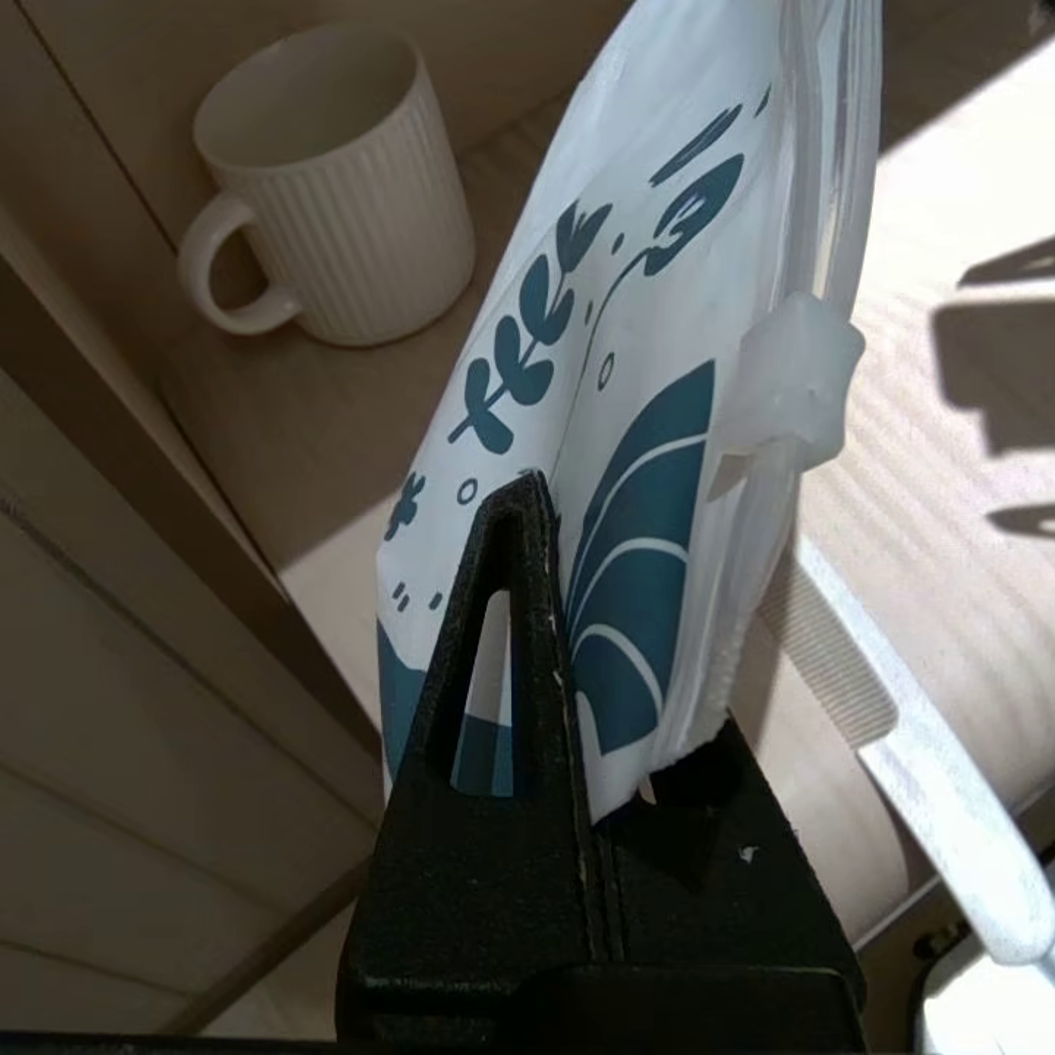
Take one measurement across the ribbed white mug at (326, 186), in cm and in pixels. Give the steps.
True size ~ 9.5 cm
Edge pixels: (219, 186), (462, 186)
Size in pixels = 462 - 219 = 243 px
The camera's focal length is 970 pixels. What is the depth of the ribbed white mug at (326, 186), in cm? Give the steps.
Distance from the camera = focal length * true size / size in pixels = 970 * 9.5 / 243 = 37.9 cm
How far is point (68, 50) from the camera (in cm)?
34.4
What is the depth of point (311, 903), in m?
1.190
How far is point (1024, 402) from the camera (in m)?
0.318
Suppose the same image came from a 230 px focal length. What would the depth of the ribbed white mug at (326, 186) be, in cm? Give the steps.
Distance from the camera = focal length * true size / size in pixels = 230 * 9.5 / 243 = 9.0 cm
